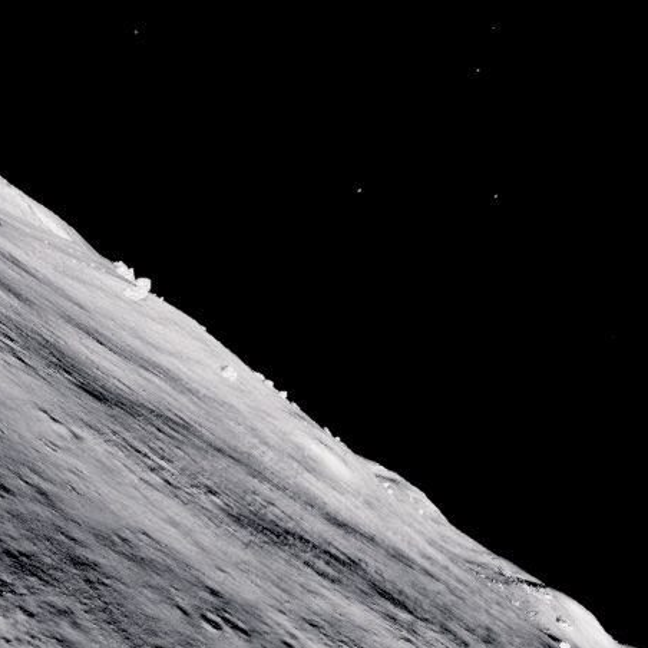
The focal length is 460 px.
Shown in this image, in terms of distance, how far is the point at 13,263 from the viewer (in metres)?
65.5

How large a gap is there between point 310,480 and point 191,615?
170 feet

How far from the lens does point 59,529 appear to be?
12819 millimetres

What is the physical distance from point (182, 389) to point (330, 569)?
38236 mm

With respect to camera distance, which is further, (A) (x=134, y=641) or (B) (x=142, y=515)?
(B) (x=142, y=515)

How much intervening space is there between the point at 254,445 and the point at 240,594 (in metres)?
42.9

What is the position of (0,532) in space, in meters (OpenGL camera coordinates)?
(-7.50, -5.00, -11.17)

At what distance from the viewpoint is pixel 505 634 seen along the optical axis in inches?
2119

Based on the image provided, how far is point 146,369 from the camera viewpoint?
56400mm

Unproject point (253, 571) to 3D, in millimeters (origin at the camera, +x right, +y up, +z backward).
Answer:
(-2968, -10625, -18812)

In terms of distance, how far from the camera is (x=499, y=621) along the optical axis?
208ft

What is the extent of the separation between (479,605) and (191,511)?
64.9m

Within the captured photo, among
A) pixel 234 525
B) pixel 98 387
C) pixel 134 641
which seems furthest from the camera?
pixel 98 387

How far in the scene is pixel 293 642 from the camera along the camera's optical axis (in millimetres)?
14827

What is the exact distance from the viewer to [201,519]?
2087 cm

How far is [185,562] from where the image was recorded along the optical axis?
15645 millimetres

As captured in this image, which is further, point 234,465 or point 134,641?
point 234,465

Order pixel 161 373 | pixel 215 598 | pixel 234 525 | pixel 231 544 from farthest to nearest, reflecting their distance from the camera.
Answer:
pixel 161 373, pixel 234 525, pixel 231 544, pixel 215 598

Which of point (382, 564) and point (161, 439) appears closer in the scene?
point (161, 439)

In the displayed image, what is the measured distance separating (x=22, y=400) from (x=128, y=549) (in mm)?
10133

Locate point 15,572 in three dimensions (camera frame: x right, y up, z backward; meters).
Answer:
(-6.59, -5.44, -10.11)

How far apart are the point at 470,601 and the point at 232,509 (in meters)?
55.9

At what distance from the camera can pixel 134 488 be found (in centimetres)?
1931
